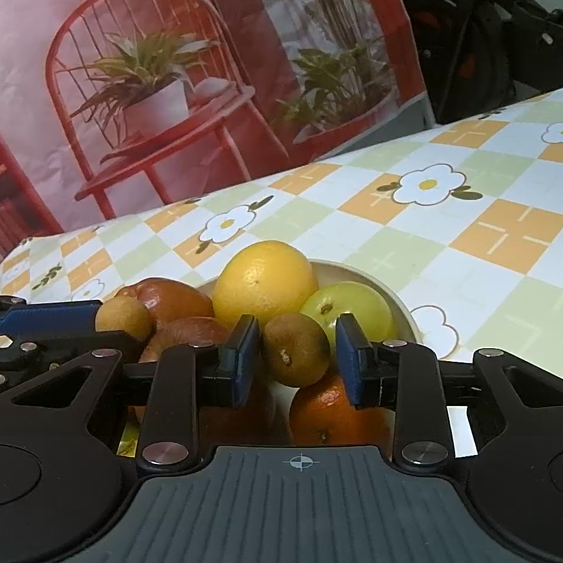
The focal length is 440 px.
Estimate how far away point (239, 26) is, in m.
0.905
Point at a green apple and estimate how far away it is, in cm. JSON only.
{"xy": [357, 299], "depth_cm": 18.2}
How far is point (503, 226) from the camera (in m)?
0.243
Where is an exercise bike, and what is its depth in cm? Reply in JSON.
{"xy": [485, 35], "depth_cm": 100.9}
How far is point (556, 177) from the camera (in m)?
0.257
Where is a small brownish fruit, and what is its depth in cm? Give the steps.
Location: (298, 355)
Endpoints: (290, 313), (303, 386)
Size in pixels = sqrt((303 - 290)**2 + (386 - 313)**2) = 74 px
True size ~ 2.4 cm
Distance from the camera = focal length * true size / size in pixels = 440 * 2.4 / 74 = 14.3 cm
